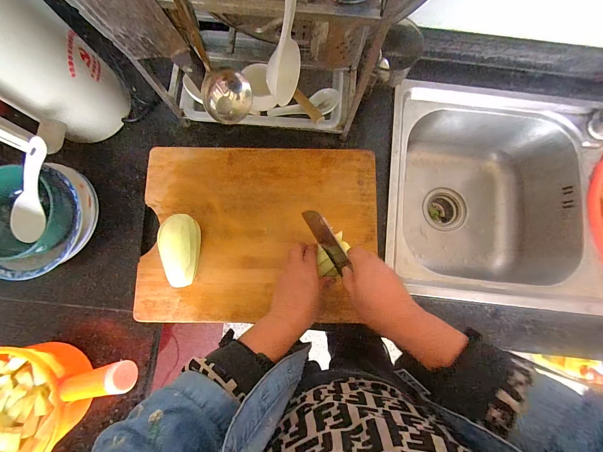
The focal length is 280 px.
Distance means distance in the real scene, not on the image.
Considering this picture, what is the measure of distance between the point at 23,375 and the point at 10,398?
3.0 centimetres

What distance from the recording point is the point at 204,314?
0.449 meters

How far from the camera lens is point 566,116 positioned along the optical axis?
55.0 cm

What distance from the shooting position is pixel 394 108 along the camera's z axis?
0.523 meters

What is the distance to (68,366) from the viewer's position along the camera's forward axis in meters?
0.419

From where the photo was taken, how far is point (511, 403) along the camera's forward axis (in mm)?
226

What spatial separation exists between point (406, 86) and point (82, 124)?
0.572 m

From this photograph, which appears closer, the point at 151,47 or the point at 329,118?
the point at 151,47

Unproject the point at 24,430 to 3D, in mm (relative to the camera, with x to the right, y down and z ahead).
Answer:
(-380, 281, 380)

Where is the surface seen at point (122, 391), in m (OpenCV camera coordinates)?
(-0.217, 0.201, 0.336)

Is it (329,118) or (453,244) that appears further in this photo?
(453,244)

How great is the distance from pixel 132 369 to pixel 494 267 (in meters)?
0.733

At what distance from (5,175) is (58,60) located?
195mm

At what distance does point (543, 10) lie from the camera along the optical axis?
575 millimetres

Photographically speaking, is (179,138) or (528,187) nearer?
(179,138)

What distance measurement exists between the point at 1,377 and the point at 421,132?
0.875 m

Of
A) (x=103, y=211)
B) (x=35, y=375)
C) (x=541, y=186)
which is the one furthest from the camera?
(x=541, y=186)

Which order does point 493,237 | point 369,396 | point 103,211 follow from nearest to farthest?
point 369,396 < point 103,211 < point 493,237

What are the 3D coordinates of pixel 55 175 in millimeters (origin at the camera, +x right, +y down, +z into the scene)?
(-374, -76, 421)

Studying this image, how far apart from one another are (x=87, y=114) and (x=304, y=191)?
1.256 feet

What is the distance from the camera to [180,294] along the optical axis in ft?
1.482

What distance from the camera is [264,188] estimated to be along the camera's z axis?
47.9 centimetres

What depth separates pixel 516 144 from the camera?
0.624 meters
